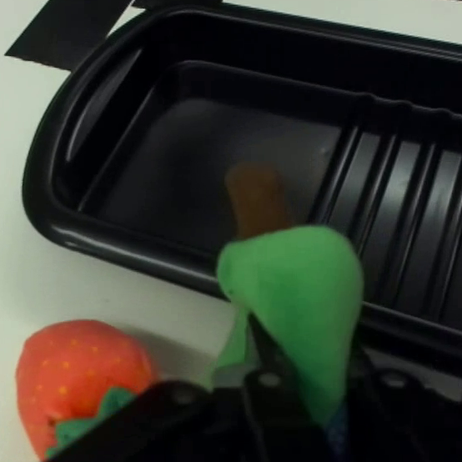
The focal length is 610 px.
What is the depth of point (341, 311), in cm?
13.7
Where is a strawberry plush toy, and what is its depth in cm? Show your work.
Location: (87, 371)
Edges: (19, 411), (129, 335)
Apparent span = sqrt((129 - 19)^2 + (411 - 335)^2) = 134 px
True span: about 4.1 cm
Depth = focal length * true span / apparent span = 610 * 4.1 / 134 = 18.7 cm
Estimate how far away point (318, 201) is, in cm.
26.3
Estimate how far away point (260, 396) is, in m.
0.121
